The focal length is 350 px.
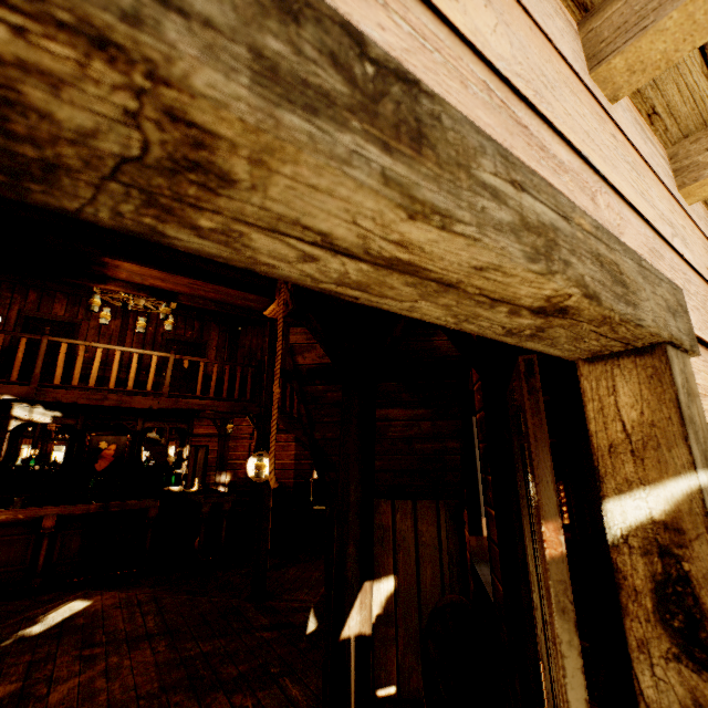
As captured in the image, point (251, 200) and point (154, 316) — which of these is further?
point (154, 316)

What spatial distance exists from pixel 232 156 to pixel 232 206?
5 centimetres

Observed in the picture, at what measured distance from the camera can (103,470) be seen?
7531 mm

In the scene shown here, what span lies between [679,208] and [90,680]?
5.19 meters

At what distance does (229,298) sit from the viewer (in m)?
2.04

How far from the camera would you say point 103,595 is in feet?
16.5

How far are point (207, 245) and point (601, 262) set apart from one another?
20.1 inches

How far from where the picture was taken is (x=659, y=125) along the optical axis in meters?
1.18

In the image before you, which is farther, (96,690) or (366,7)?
(96,690)

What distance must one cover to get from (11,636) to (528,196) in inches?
246

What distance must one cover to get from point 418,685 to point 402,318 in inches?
109

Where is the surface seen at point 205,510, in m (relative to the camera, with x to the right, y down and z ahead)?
(-2.73, 2.87, 6.49)

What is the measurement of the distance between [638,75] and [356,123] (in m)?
1.04

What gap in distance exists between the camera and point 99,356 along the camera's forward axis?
7605 mm

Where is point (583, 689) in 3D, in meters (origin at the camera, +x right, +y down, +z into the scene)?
(0.45, 0.66, 0.69)

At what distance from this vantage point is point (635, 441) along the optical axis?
0.63m

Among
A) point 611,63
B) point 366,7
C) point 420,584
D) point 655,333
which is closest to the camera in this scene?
point 366,7

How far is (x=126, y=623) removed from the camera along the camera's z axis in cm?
421

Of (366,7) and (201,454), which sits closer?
(366,7)

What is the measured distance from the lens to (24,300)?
8688 mm

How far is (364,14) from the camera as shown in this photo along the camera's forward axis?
13.8 inches

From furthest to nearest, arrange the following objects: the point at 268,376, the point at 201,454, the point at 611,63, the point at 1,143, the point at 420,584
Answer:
the point at 201,454, the point at 268,376, the point at 420,584, the point at 611,63, the point at 1,143

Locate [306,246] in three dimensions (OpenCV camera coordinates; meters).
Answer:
(-0.04, -0.10, 0.32)
